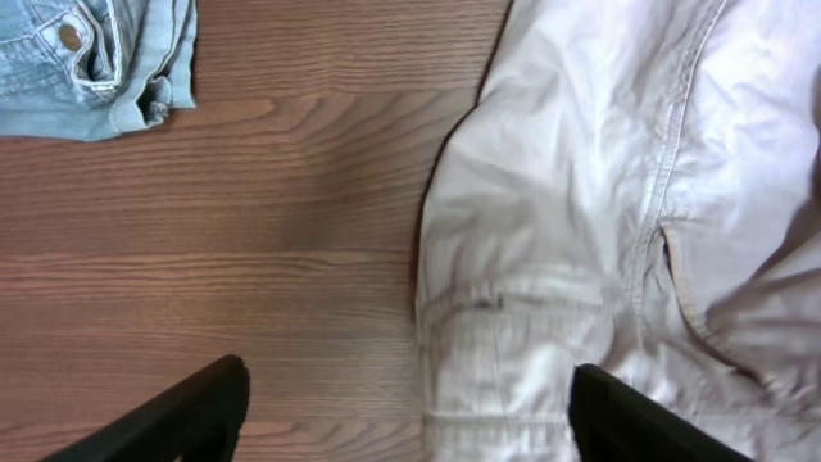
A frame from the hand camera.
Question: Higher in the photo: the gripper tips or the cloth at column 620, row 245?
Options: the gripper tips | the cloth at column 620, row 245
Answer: the cloth at column 620, row 245

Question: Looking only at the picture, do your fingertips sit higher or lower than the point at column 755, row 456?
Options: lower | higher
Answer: higher

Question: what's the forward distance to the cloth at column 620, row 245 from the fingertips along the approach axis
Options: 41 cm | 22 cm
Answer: 22 cm

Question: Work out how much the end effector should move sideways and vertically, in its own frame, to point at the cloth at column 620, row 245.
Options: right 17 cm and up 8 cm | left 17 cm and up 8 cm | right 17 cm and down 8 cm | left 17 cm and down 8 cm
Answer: right 17 cm and down 8 cm

